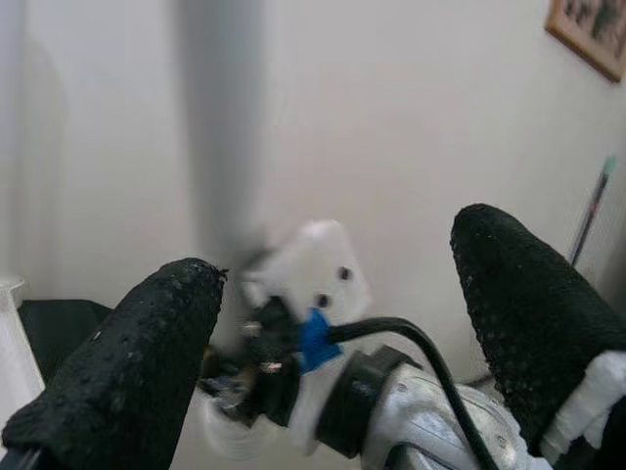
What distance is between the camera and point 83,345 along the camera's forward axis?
0.221ft

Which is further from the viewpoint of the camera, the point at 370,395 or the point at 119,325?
the point at 370,395

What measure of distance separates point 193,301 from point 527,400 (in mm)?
65

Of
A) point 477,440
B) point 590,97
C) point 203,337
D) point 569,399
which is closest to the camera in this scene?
point 569,399

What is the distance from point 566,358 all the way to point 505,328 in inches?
0.52

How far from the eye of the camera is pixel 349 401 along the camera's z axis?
0.632 ft

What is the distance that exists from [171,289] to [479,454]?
6.41 inches

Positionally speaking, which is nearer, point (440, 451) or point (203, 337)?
point (203, 337)

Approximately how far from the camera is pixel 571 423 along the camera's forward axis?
6.0 centimetres

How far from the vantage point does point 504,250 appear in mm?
80

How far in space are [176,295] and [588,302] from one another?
74 mm

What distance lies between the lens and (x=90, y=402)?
57 mm

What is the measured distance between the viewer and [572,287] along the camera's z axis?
68mm

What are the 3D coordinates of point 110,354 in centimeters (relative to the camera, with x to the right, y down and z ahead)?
(-3.3, 1.9, 6.3)

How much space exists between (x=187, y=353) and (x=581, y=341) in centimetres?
6.8

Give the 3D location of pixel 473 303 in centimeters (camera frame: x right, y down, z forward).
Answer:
(3.4, 1.5, 8.7)

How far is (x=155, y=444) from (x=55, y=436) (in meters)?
0.017

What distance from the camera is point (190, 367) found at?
7.9 centimetres

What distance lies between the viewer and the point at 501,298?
7.7 centimetres

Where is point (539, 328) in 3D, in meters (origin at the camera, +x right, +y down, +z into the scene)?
(0.037, 0.016, 0.066)

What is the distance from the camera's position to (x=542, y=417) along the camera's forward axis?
64mm

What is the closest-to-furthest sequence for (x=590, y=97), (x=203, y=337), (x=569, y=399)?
(x=569, y=399) → (x=203, y=337) → (x=590, y=97)

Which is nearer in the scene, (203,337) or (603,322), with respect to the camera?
(603,322)
